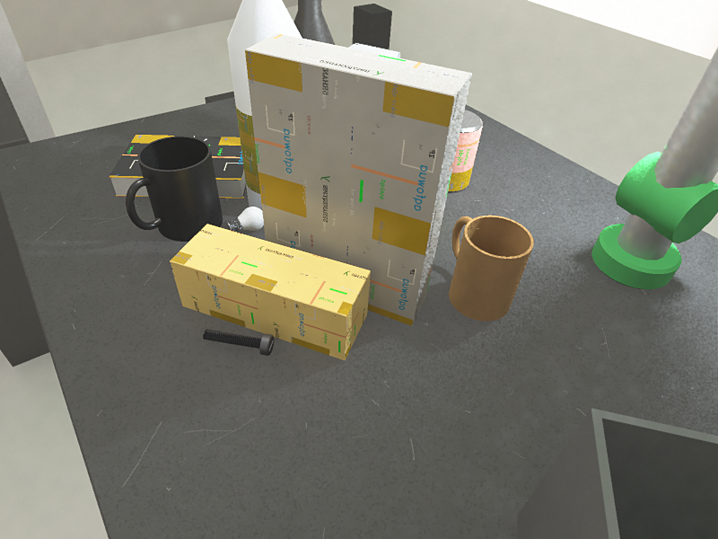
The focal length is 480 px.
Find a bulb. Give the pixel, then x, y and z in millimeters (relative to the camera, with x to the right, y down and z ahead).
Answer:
(247, 220), at (-151, -66, 657)

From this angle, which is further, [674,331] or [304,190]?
[674,331]

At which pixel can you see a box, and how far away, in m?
(356, 159), 0.453 m

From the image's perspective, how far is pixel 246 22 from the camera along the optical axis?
1.769 feet

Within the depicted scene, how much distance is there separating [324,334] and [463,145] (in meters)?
0.38

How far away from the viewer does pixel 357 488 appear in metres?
0.42

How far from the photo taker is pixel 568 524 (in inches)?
11.80

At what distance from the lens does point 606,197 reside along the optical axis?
786 mm

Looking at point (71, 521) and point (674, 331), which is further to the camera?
point (71, 521)

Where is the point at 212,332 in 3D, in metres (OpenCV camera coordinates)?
(-0.158, 0.068, 0.523)

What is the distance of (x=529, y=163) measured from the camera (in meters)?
0.85

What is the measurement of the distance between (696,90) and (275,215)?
1.539ft

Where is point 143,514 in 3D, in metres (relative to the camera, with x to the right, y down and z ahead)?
(-0.179, 0.202, 0.401)

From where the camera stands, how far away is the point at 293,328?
51.9 centimetres

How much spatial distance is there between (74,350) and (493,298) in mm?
461

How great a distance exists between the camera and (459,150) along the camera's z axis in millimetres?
719

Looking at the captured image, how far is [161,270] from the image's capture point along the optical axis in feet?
2.01

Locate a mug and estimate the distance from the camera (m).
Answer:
(484,272), 0.528 m

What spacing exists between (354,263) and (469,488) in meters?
0.25
